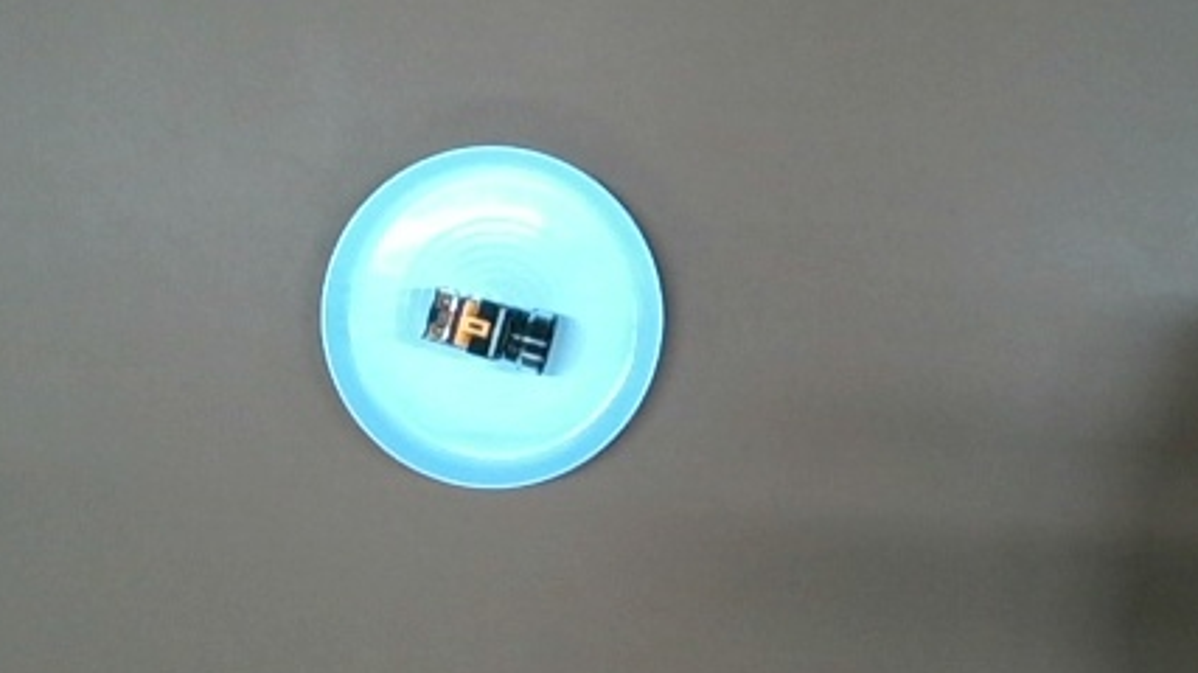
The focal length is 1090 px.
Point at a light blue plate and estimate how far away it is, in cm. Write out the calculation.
Pixel: (500, 222)
Endpoints: (324, 316), (663, 316)
Span in pixels = 663 - 324 = 339 px
Actual span ≈ 18.6 cm
Distance = focal length * actual span / span in pixels = 1090 * 18.6 / 339 = 59.8 cm
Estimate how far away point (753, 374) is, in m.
0.607
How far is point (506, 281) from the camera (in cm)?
60.2
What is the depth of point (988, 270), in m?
0.601
